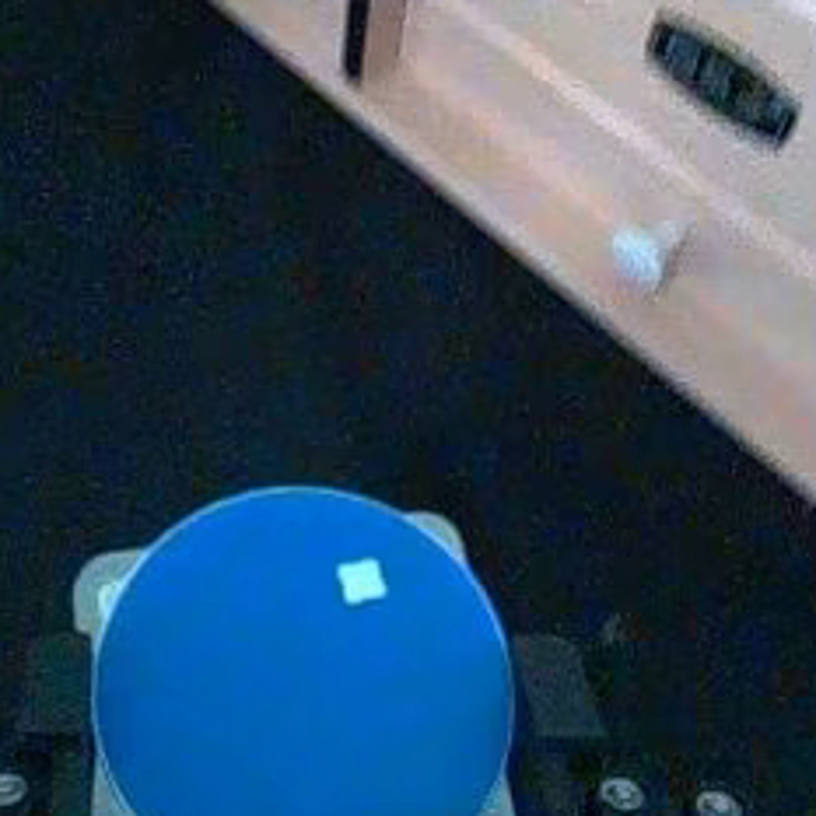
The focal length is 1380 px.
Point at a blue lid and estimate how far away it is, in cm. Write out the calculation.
Location: (299, 667)
Opposite edges: (96, 698), (509, 698)
Apparent span = 509 − 96 = 413 px
Physical span ≈ 4.5 cm
Distance from the camera = focal length × physical span / apparent span = 1380 × 4.5 / 413 = 15.0 cm
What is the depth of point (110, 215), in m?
0.304
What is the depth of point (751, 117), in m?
0.234
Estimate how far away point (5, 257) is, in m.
0.298
